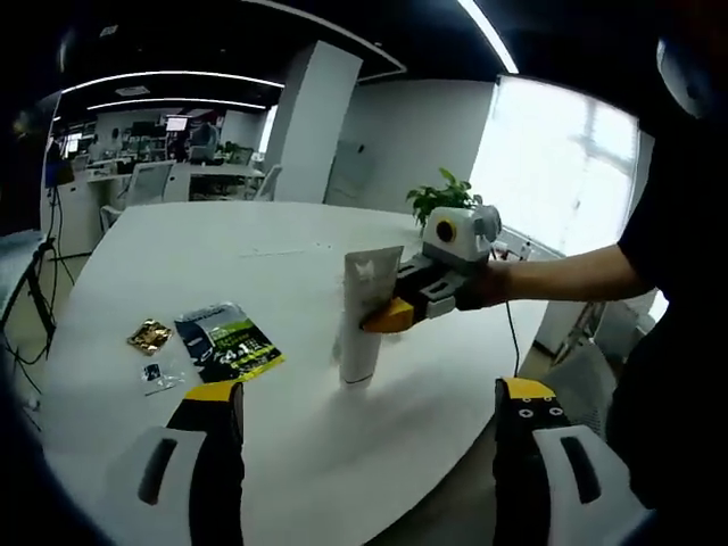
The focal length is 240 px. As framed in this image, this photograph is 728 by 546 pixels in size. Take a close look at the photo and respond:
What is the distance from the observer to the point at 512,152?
1.98 meters

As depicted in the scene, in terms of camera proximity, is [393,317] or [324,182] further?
[324,182]

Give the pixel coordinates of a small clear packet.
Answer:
[154,372]

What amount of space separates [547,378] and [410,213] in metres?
2.90

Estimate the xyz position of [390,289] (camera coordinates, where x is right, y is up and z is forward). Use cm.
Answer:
(2.1, -1.5, 22.2)

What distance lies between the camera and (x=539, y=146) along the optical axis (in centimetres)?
173.9

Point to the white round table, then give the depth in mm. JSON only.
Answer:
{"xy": [171, 262], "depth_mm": 404}

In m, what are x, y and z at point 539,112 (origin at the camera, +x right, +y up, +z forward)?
(1.811, 1.701, 1.614)

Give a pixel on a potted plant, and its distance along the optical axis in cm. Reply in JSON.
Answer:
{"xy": [444, 199], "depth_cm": 101.3}

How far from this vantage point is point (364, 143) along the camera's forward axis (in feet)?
11.15

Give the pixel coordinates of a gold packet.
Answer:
[149,336]

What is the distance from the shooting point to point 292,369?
0.950 ft

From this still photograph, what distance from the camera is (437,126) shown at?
2.53 meters

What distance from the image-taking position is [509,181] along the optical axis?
208.0 cm

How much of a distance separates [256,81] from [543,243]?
5.85m

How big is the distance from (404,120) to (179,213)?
3.14 meters

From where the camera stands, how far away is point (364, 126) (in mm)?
3358

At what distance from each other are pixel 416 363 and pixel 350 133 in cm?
408.8

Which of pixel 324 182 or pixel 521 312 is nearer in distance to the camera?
pixel 521 312

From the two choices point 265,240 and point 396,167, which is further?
point 396,167

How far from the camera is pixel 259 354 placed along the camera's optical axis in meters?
0.29

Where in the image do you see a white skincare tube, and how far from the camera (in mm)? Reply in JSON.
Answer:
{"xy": [365, 314], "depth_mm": 216}
